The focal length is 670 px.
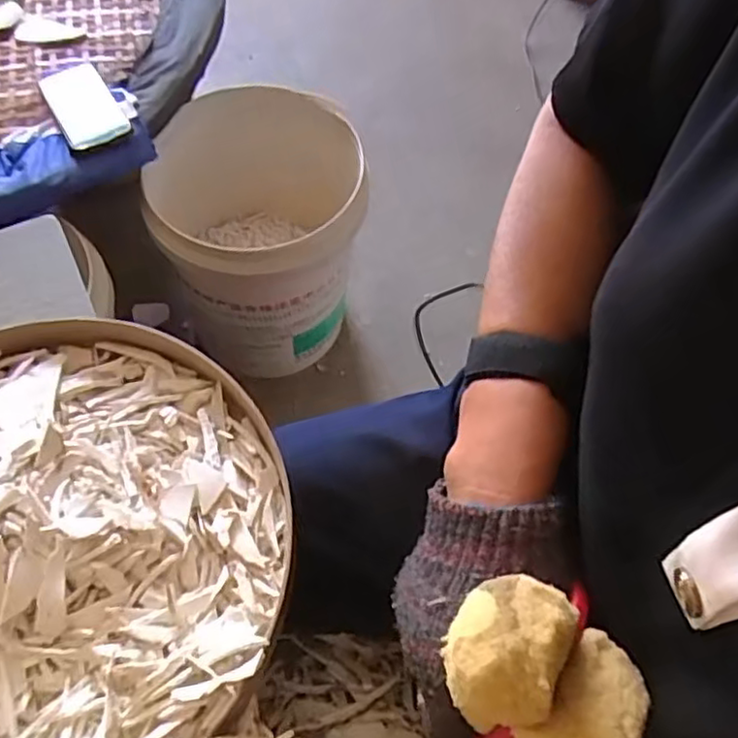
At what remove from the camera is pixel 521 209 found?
0.356 m

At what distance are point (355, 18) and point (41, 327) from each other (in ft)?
3.954

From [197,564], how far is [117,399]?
12.9cm

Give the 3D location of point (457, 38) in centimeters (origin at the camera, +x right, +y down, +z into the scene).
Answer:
(18.5, -71.5, 149.9)

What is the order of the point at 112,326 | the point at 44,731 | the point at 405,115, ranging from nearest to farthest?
the point at 44,731 → the point at 112,326 → the point at 405,115

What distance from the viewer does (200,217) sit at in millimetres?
1015

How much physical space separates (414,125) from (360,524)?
122.3 cm

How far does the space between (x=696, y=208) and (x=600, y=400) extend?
0.077 meters

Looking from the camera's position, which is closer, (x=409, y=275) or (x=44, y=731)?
(x=44, y=731)

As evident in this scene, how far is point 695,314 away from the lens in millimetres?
225

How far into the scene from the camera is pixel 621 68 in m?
0.294

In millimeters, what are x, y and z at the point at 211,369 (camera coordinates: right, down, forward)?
(-106, 1, 440)

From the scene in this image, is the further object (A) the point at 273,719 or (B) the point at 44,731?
(A) the point at 273,719

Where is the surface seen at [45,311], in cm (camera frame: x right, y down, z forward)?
(-25.6, -4.5, 50.4)

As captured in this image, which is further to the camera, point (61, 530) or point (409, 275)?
point (409, 275)

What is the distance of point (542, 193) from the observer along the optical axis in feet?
1.155

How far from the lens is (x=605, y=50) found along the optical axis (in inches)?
11.77

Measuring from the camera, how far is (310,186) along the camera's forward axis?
105.7 centimetres

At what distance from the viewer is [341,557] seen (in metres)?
0.456

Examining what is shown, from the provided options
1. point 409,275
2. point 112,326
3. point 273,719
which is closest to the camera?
point 112,326

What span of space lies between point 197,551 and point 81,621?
0.245 ft

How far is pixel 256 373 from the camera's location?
103.6cm

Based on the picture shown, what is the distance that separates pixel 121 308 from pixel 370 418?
72.4 centimetres
